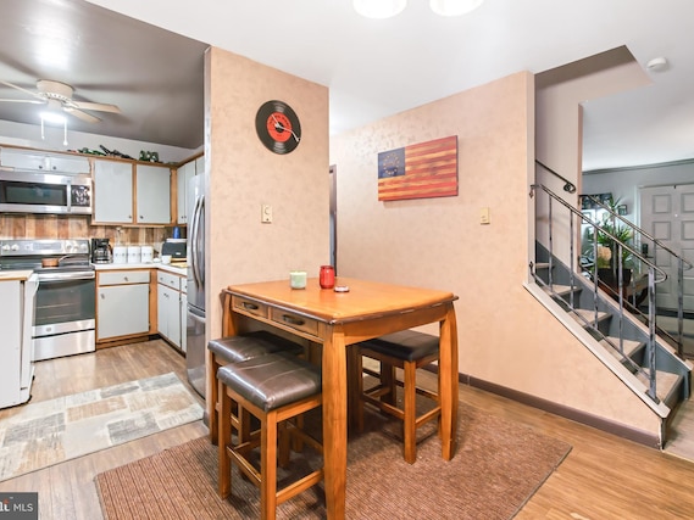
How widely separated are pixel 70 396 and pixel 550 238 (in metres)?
3.83

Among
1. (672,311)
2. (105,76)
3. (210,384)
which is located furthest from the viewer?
(672,311)

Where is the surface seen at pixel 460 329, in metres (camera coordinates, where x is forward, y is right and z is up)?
(2.99, 0.95, -0.58)

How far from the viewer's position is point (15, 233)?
3679 millimetres

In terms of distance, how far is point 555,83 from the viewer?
3.01 metres

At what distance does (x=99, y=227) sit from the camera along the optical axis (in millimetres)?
4174

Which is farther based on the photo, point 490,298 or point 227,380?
point 490,298

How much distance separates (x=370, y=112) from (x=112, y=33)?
6.73 feet

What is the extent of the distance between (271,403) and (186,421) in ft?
4.42

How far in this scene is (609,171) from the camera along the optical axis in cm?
645

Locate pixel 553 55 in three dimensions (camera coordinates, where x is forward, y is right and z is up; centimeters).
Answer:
(233, 134, 133)

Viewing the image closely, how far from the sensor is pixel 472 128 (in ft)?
9.28

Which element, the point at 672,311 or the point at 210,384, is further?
the point at 672,311

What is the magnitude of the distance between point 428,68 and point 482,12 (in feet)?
2.08

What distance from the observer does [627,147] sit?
4.88m

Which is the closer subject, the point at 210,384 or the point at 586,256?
the point at 210,384

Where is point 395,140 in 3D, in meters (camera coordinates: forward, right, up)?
(3.39, 0.46, 1.14)

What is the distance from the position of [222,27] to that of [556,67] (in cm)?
238

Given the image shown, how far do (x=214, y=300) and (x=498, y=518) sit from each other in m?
1.85

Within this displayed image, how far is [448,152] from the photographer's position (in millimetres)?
2972

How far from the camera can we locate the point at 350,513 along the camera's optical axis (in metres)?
1.53

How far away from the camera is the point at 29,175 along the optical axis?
139 inches

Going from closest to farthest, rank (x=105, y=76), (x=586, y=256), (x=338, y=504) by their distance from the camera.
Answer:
1. (x=338, y=504)
2. (x=105, y=76)
3. (x=586, y=256)
